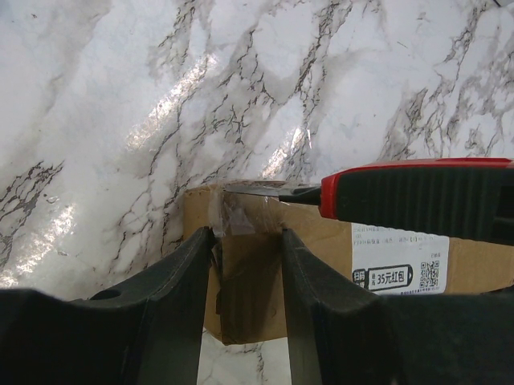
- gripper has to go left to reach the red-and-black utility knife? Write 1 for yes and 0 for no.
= 0
